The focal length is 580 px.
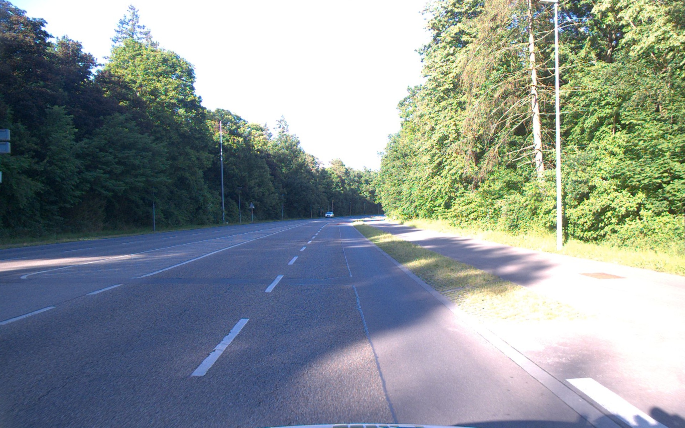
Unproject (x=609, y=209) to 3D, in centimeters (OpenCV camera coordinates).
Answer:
(850, -3, 1877)

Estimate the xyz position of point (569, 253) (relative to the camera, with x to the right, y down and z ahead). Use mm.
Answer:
(7395, 1383, 19261)

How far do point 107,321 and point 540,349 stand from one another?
5.86 metres

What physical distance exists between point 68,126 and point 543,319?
131 feet

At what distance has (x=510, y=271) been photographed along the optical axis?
48.9ft

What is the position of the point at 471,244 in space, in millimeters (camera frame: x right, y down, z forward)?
(5601, 1478, 26189)

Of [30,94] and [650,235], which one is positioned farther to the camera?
[30,94]

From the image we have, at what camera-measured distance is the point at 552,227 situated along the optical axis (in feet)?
81.0

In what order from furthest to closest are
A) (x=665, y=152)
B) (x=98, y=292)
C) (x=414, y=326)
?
(x=665, y=152)
(x=98, y=292)
(x=414, y=326)

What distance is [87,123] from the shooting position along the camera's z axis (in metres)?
42.6

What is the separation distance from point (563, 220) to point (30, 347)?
66.0 ft

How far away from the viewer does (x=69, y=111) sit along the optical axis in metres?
41.6

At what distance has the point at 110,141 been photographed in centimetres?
4354

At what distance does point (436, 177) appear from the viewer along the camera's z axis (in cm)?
4501

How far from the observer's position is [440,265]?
1666cm

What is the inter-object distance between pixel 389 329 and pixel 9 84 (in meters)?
32.3

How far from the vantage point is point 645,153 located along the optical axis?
16.9 metres

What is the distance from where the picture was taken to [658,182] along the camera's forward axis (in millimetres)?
17326

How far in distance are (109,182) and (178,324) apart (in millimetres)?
37486

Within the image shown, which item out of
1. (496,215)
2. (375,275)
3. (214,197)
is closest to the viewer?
(375,275)

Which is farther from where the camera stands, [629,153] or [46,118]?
[46,118]

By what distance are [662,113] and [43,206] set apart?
35825 millimetres

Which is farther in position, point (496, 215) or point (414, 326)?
point (496, 215)
